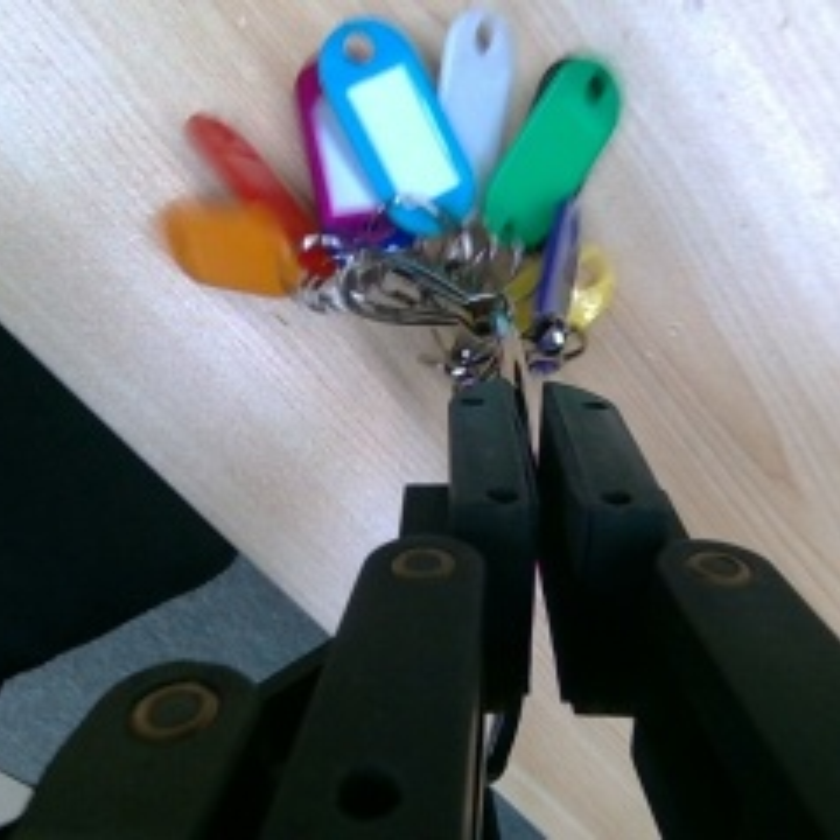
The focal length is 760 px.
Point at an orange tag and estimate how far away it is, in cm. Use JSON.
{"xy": [225, 236], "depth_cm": 18.1}
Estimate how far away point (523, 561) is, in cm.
7.9
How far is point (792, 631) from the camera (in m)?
0.062
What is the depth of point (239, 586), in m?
0.907
